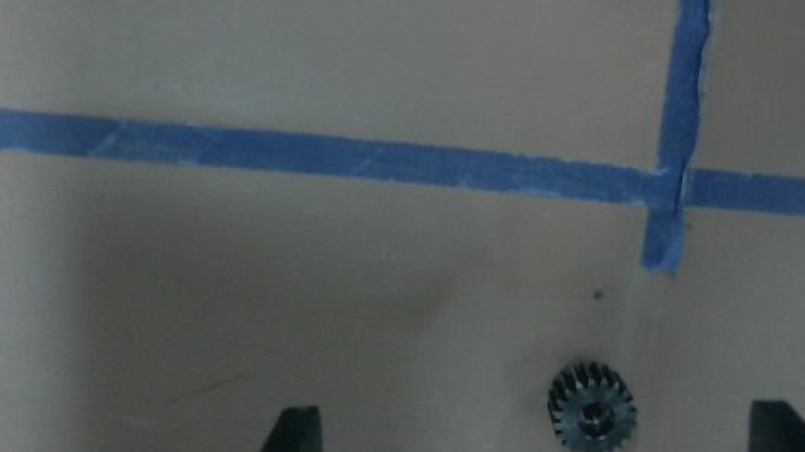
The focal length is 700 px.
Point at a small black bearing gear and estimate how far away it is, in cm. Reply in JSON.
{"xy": [590, 402], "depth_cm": 18.0}
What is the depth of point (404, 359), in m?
0.183
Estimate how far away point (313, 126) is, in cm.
17.3
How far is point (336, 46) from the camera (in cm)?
17.1
